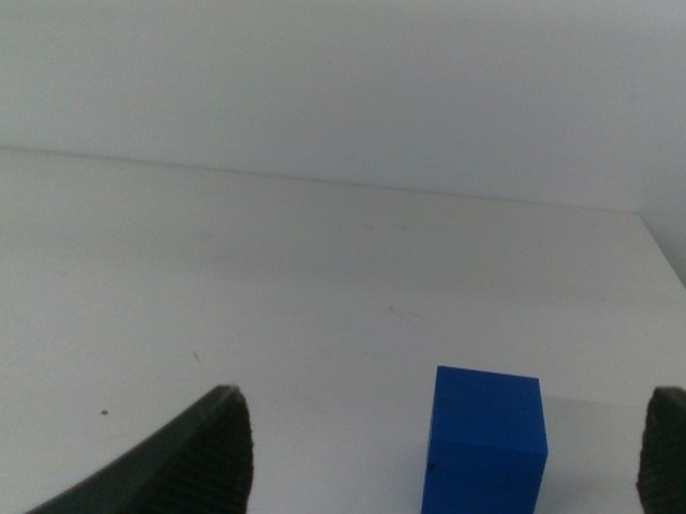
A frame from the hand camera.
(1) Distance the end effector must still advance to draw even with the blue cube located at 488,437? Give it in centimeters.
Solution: 12 centimeters
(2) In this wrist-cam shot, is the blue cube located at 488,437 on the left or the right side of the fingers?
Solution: right
